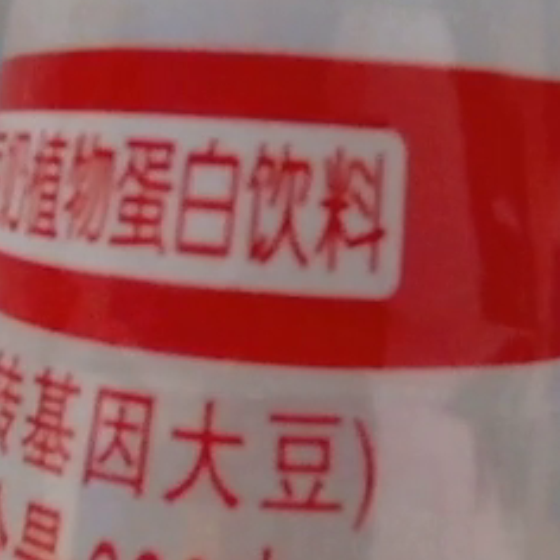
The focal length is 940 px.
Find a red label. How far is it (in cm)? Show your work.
Pixel: (269, 210)
Edges: (291, 365), (313, 57)
Span in pixels = √((313 - 291)² + (365 - 57)²) = 309 px
Actual span ≈ 1.8 cm
Distance from the camera = focal length · actual span / span in pixels = 940 · 1.8 / 309 = 5.5 cm
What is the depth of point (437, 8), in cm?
5.6
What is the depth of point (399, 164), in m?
0.056
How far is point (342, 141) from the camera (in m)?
0.055
